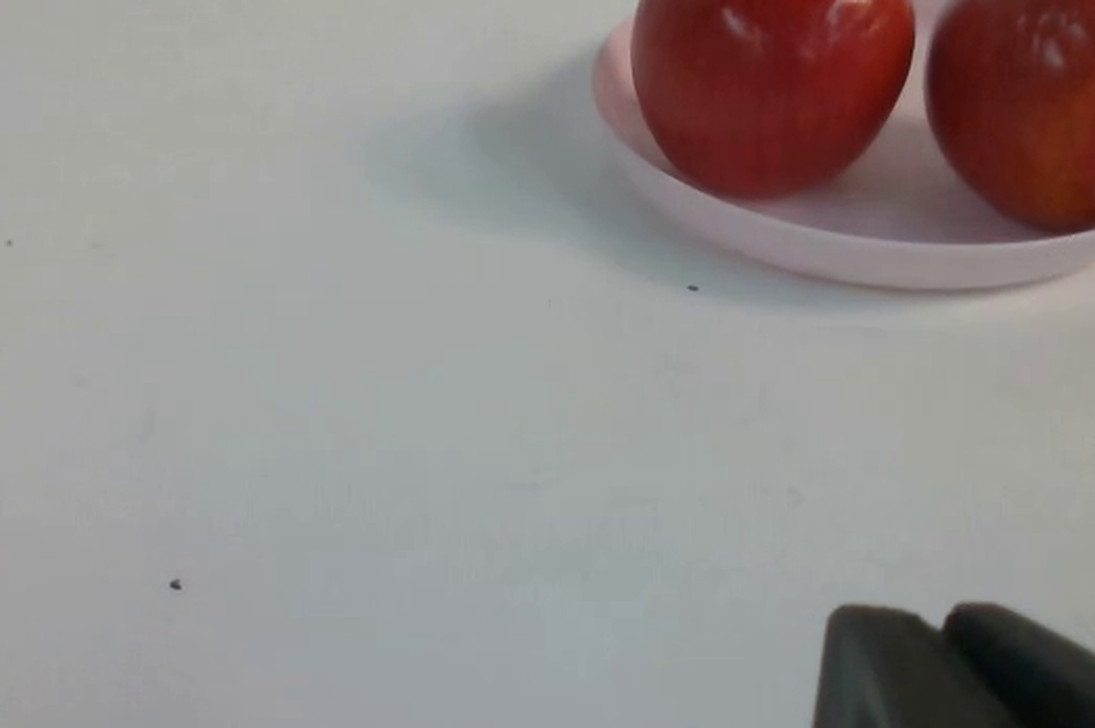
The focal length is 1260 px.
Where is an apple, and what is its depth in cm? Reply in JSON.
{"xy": [771, 40], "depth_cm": 34.0}
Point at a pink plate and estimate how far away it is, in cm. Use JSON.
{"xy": [897, 222], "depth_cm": 37.7}
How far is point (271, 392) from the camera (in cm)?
33.6
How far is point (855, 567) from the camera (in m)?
0.28
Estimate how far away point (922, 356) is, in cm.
33.4
